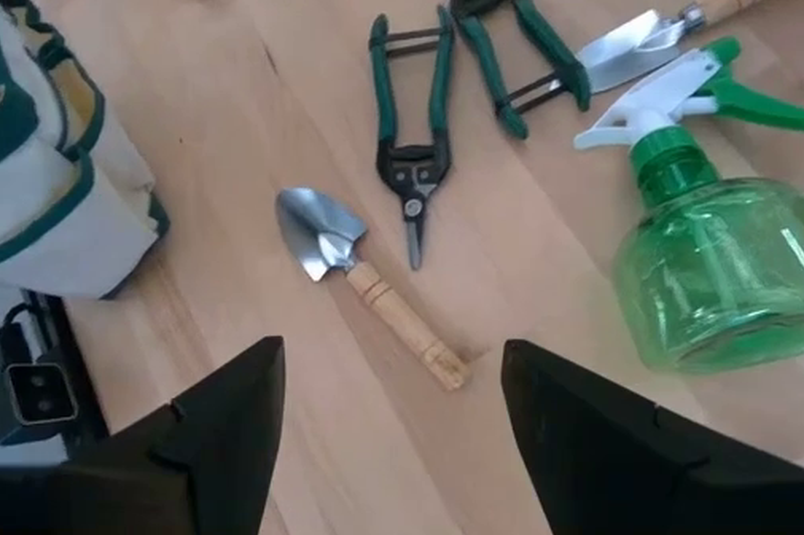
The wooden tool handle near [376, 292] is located 20 centimetres from the end effector's fingertips.
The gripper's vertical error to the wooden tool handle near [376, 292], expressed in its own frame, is 6 centimetres down.
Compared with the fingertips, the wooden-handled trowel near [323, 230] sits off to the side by 3 centimetres to the left.
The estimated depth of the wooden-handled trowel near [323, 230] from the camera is 33 centimetres.
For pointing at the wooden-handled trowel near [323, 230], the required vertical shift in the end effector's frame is down.
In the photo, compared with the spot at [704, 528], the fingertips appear higher.
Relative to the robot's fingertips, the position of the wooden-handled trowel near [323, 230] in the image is higher.
